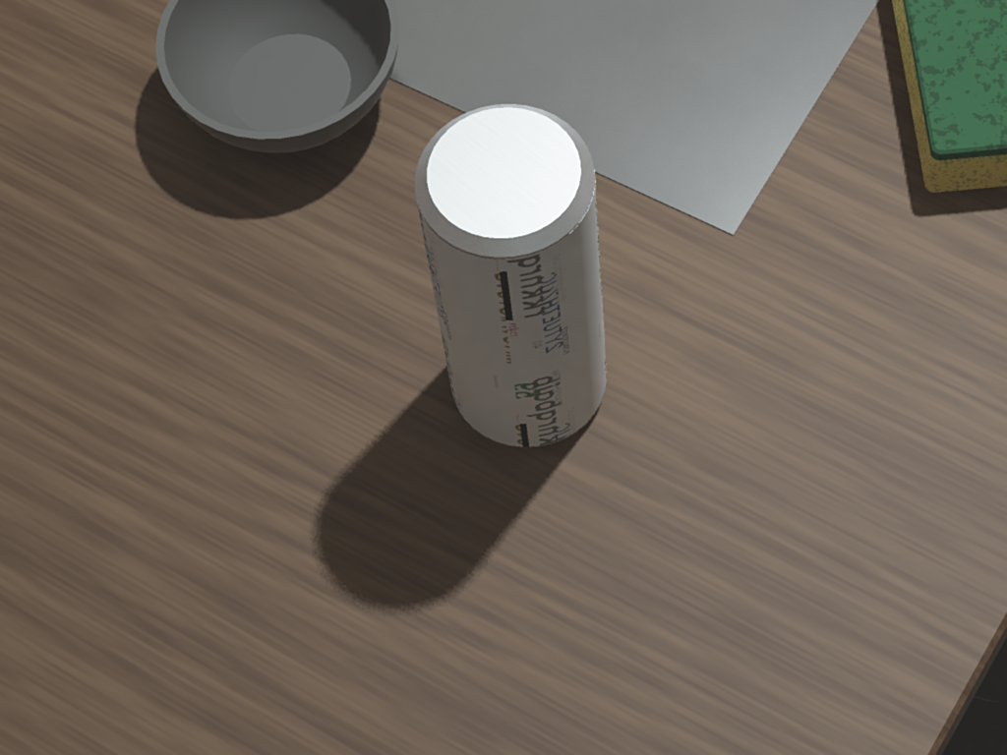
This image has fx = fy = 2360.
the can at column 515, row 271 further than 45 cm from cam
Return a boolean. true
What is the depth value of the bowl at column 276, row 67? 86.8 cm
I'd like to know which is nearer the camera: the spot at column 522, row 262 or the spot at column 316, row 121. the spot at column 522, row 262
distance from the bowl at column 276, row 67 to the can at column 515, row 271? 21.8 cm
